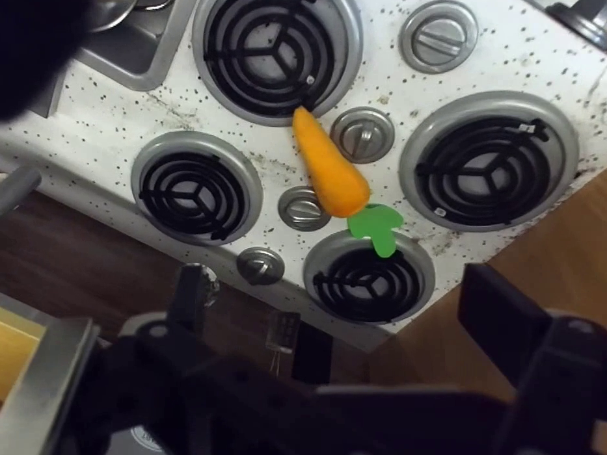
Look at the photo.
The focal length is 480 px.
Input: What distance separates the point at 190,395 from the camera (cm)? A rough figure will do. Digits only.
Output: 9
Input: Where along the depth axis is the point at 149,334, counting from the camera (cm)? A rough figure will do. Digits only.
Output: 11
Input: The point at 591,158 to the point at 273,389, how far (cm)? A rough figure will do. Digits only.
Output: 39
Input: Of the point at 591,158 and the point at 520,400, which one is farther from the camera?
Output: point at 591,158
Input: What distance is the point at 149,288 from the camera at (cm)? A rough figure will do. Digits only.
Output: 51
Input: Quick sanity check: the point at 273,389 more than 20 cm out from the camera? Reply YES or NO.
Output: NO
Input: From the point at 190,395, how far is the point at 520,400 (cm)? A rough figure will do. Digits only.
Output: 6
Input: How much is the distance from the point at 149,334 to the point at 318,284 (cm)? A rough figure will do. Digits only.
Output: 40
